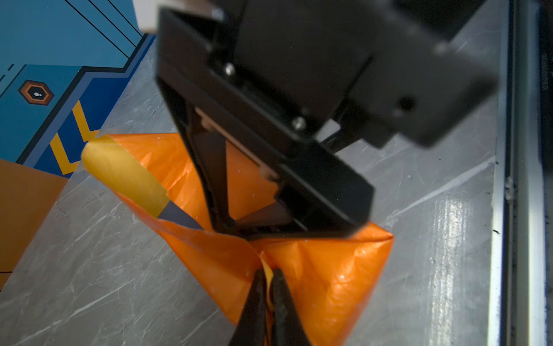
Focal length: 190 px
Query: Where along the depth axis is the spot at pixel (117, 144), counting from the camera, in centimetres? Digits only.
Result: 11.2
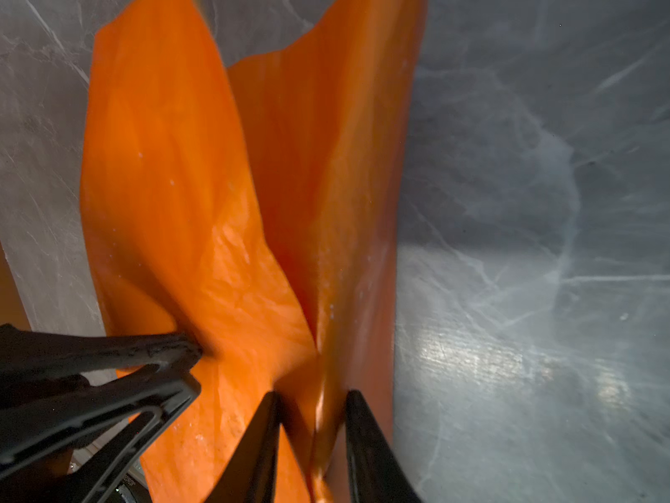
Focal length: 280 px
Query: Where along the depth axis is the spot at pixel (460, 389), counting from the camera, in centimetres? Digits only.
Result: 14.6
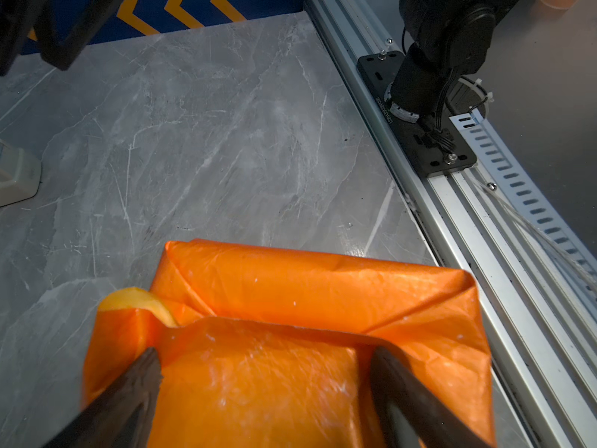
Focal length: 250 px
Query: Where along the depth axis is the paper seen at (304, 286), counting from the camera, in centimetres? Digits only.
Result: 11.0
